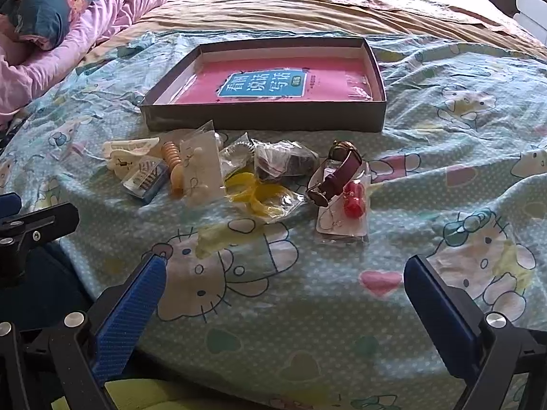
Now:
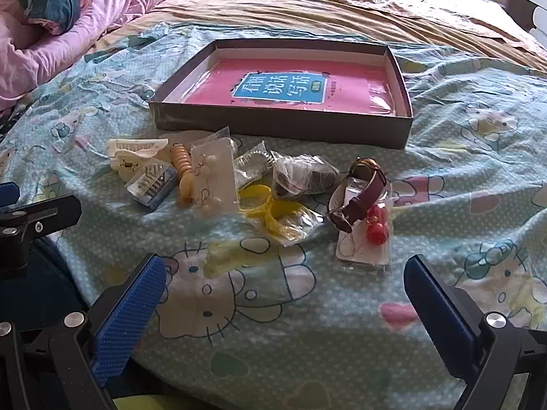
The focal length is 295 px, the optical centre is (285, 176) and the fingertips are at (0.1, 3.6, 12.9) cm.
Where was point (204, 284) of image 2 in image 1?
[196, 264]
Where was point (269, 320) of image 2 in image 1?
[257, 294]
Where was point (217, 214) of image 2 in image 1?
[206, 200]
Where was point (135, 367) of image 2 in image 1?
[136, 354]
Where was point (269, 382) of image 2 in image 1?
[261, 355]
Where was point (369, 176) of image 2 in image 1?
[345, 156]
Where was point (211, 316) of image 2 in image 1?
[205, 295]
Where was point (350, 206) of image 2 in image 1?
[326, 183]
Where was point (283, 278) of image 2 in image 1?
[268, 253]
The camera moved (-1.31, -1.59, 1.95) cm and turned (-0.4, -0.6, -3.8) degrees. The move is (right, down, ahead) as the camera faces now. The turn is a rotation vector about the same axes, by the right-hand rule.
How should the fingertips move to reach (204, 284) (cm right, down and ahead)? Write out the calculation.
In image 1: (196, 264)
Lens distortion: too large to triangulate
Depth ~ 20.2 cm
Right of the camera ~ -6.0 cm
Down from the camera ~ 8.0 cm
Offset = (right, down, depth) - fingertips = (-6.0, 8.0, 20.2) - (0.1, 3.6, 12.9) = (-6.1, 4.4, 7.3) cm
If I closed now, would that point be between the fingertips? no
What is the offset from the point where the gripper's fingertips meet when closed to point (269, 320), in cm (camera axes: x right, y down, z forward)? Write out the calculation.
In image 1: (257, 294)
Lens distortion: too large to triangulate
Depth ~ 18.7 cm
Right of the camera ~ -1.1 cm
Down from the camera ~ 10.0 cm
Offset = (right, down, depth) - fingertips = (-1.1, 10.0, 18.7) - (0.1, 3.6, 12.9) = (-1.2, 6.4, 5.8) cm
If I closed now, would that point be between the fingertips? no
